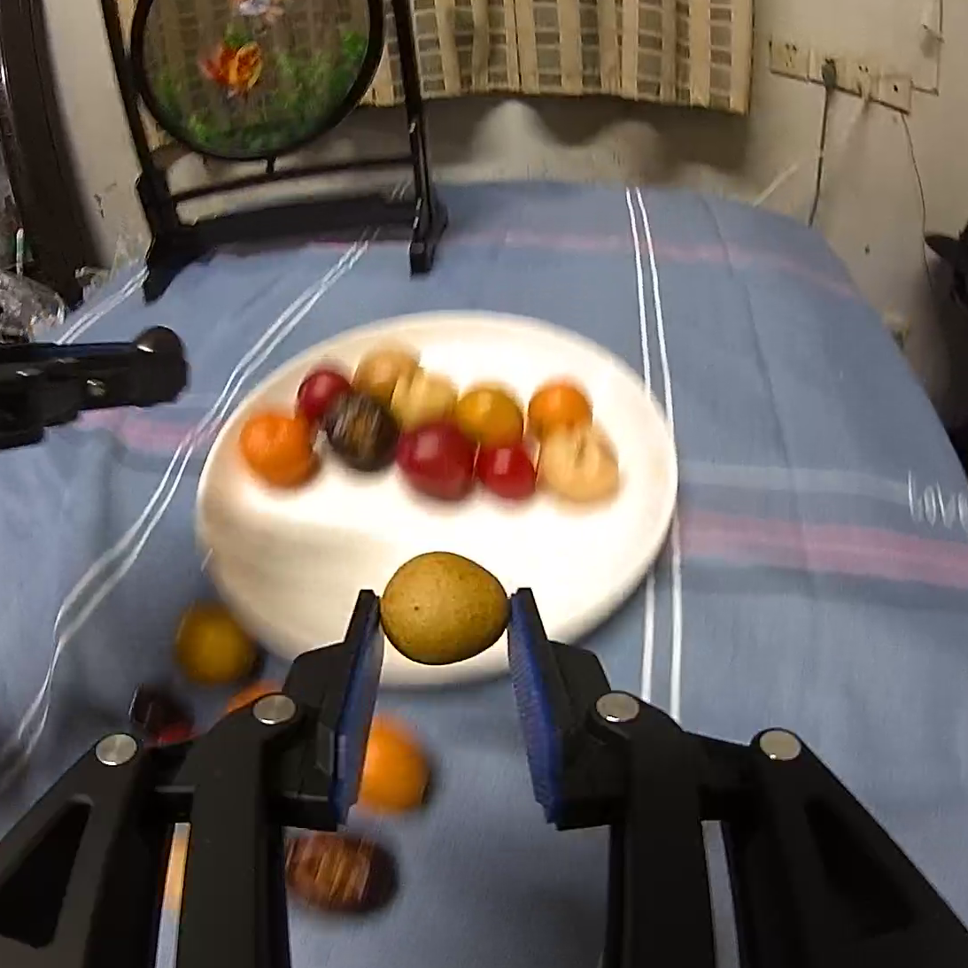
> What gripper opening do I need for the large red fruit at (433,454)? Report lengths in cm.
~4.0 cm.
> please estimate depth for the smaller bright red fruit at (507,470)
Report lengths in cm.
~27.3 cm.
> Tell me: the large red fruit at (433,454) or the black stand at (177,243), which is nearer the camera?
The large red fruit.
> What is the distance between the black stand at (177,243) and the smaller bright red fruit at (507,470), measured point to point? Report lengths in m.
~0.565 m.
